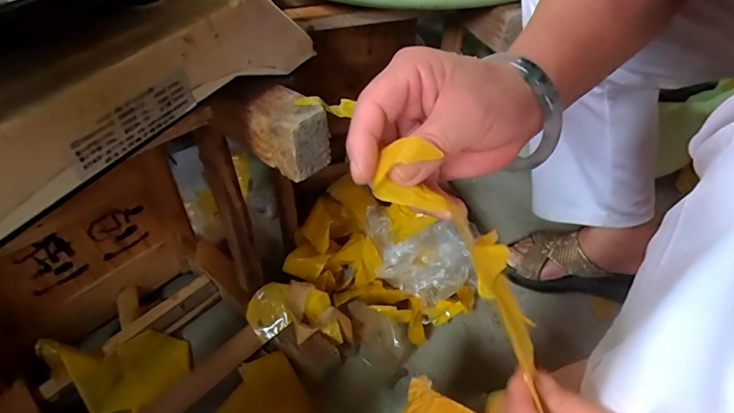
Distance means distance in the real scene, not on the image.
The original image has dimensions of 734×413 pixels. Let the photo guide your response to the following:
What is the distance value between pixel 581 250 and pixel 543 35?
17.02 inches

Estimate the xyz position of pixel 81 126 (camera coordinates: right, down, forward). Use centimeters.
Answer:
(-13.5, -3.8, 20.0)

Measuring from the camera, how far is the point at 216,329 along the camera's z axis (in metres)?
0.61

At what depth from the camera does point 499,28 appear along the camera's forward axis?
1.563 feet

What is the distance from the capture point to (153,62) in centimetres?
22.5

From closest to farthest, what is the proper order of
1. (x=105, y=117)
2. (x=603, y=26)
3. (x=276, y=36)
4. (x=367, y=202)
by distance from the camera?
1. (x=105, y=117)
2. (x=603, y=26)
3. (x=276, y=36)
4. (x=367, y=202)

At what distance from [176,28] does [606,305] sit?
25.29 inches

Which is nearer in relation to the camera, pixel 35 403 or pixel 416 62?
pixel 416 62

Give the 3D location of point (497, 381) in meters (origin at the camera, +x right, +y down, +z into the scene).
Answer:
(0.172, 0.230, 0.558)

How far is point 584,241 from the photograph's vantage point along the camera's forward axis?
59.7 cm

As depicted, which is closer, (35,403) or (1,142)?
(1,142)

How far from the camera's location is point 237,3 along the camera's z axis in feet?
0.87

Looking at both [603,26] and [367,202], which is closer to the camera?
[603,26]

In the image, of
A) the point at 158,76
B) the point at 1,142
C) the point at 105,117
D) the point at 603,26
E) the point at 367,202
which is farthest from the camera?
the point at 367,202

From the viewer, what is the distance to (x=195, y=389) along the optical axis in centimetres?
52.7

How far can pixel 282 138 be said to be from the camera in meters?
0.30

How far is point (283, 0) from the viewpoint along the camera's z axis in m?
0.58

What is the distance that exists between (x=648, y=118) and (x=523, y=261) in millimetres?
272

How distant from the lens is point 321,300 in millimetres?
576

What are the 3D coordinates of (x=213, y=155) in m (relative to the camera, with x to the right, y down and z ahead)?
(-0.153, -0.051, 0.424)

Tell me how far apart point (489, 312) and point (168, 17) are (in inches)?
21.54

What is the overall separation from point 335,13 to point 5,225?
16.38 inches

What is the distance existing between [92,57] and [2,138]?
0.06 m
